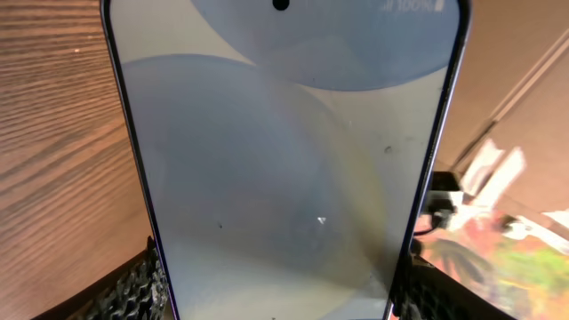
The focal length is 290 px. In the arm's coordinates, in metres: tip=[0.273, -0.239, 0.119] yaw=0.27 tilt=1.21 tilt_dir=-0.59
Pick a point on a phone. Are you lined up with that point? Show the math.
Phone: pixel (285, 93)
Where the gripper would land if lowered vertically: (282, 262)
Offset right in the picture: about 0.033 m
Offset up in the picture: about 0.042 m
Picture right, in the arm's axes = (cos(yaw), sin(yaw)) = (cos(0.27), sin(0.27)) = (0.964, 0.267)
Picture up, in the arm's axes = (-sin(yaw), cos(yaw)) = (-0.267, 0.964)
Move = offset right * picture right + offset up * picture up = 0.033 * (0.964, 0.267) + 0.042 * (-0.267, 0.964) = (0.021, 0.049) m
New position = tip + move = (0.273, -0.239) + (0.021, 0.049) = (0.294, -0.190) m
Length of the move = sqrt(0.021^2 + 0.049^2) = 0.053 m
Lined up (within 0.02 m)? 0.053 >= 0.02, so no
